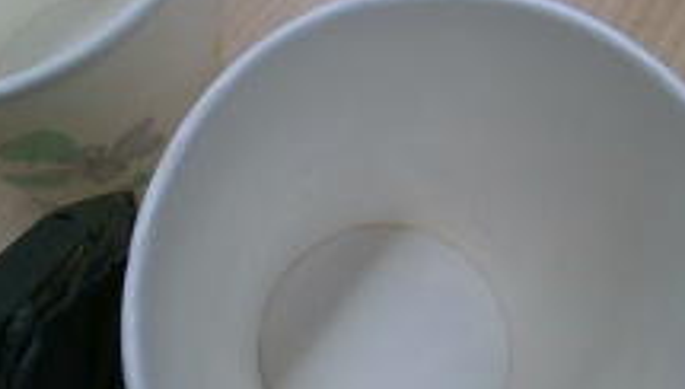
3D distance between the point at x=90, y=71 and the point at x=549, y=333 ... 8.4 cm
the point at x=90, y=71 depth value ... 8.2 cm
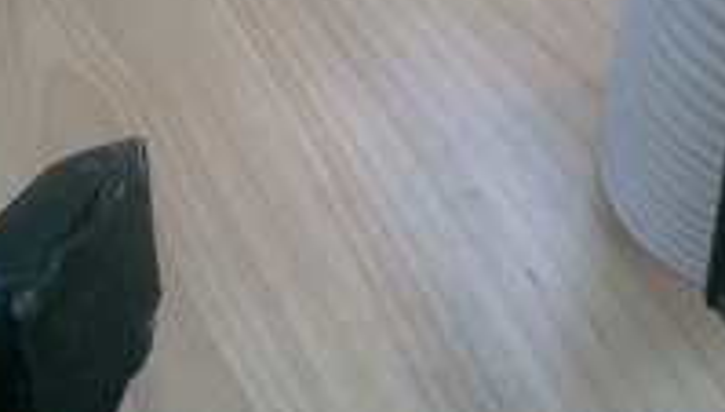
3D distance between the point at x=132, y=133 and the point at x=544, y=315 ... 12.0 cm
the point at x=384, y=71 depth value ... 21.5 cm
